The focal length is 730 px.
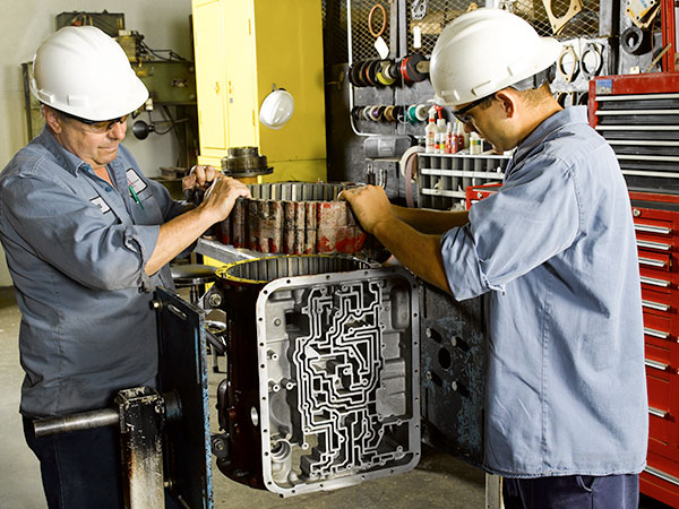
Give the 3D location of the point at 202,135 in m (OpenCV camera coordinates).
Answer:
(-0.96, -0.83, 5.10)

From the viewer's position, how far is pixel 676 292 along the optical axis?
2154 millimetres

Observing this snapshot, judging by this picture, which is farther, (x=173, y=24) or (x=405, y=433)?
(x=173, y=24)

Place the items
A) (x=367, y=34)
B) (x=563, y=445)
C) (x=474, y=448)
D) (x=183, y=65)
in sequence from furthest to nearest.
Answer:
1. (x=183, y=65)
2. (x=367, y=34)
3. (x=474, y=448)
4. (x=563, y=445)

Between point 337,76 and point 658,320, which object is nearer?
point 658,320

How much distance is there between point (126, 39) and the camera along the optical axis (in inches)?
204

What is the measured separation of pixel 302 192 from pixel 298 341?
0.55 meters

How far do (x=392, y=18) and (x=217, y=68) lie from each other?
135cm

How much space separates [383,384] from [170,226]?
53 centimetres

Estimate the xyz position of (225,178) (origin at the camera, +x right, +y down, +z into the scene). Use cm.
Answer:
(-25, -17, 162)

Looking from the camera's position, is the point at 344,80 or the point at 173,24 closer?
the point at 344,80

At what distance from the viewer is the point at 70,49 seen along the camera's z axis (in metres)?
1.43

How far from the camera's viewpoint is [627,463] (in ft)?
4.25

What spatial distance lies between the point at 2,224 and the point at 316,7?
333cm

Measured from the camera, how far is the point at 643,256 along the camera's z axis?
223 centimetres

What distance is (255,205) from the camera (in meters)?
1.48

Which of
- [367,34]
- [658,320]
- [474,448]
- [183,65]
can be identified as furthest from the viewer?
[183,65]

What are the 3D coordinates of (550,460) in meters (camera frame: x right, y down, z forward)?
(0.38, 0.37, 1.30)

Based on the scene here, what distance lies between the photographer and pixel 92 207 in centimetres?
137

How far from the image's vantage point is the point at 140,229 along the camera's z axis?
136 centimetres

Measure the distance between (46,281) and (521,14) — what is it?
2.41m

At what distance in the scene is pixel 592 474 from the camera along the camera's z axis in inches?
51.0

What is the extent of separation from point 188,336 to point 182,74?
4.50 meters
